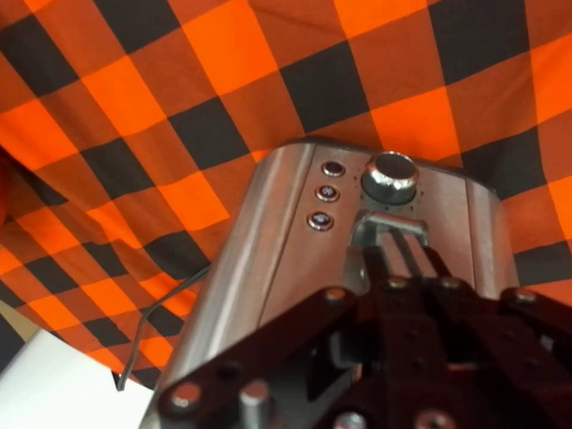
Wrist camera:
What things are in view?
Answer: A silver toaster with a knob, buttons and a lever, a checkered cloth, a thin wire-like object and a black gripper.
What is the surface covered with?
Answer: It is covered with an orange and black checkered cloth.
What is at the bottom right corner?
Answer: A black gripper
Depth reading at pixel (480, 288)? Use a full sentence.
Answer: The photo places pixel (480, 288) at a depth of 0.181 meters.
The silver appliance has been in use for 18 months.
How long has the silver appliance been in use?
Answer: 18 months
What's the camera depth reading for pixel (128, 75)? Use a full sentence.
Answer: The estimated depth of pixel (128, 75) from the camera is 0.278 meters.
What is the distance between the metal lever at pixel (395, 222) and the round knob at pixel (391, 177), measured point to point? Use a full sentence.
Answer: The distance separating the metal lever at pixel (395, 222) and the round knob at pixel (391, 177) is roughly 0.031 meters.
